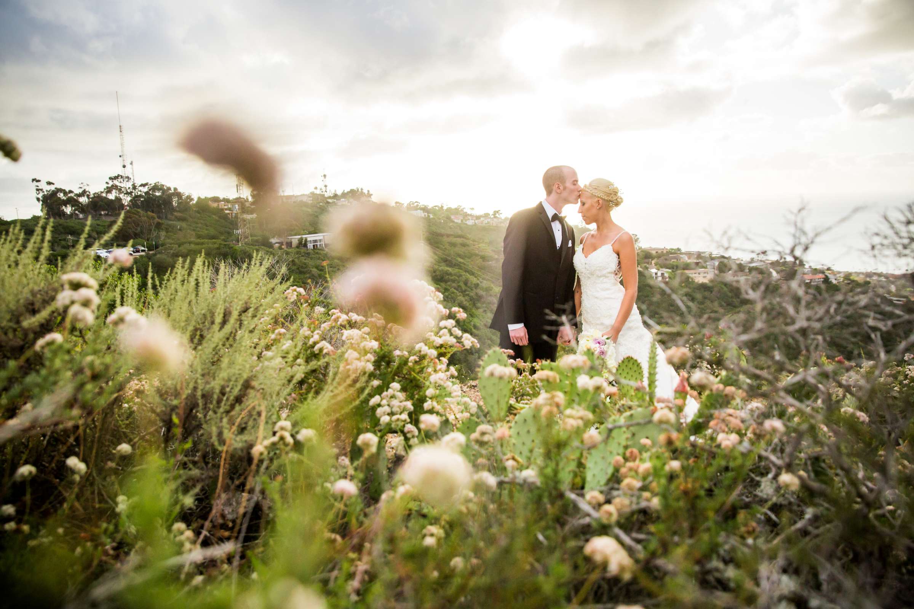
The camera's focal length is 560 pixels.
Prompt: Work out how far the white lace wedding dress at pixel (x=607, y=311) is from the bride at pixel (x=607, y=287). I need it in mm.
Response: Around 123 mm.

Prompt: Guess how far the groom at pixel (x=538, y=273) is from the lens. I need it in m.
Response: 2.988 m, roughly.

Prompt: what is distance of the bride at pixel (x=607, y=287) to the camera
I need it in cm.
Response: Roughly 287.7 cm.

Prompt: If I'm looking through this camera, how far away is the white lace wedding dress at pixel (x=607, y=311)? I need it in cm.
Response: I'd estimate 286.6 cm.

